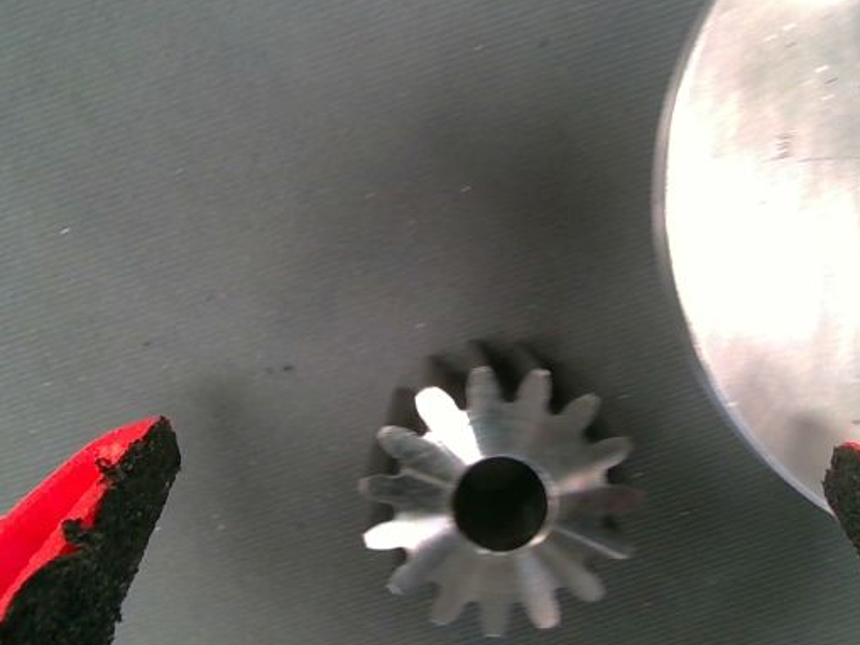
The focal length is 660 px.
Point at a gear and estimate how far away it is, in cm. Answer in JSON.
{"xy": [502, 497], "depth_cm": 10.1}
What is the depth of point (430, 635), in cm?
12.0
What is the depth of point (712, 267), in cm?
10.9
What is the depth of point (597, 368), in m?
0.12
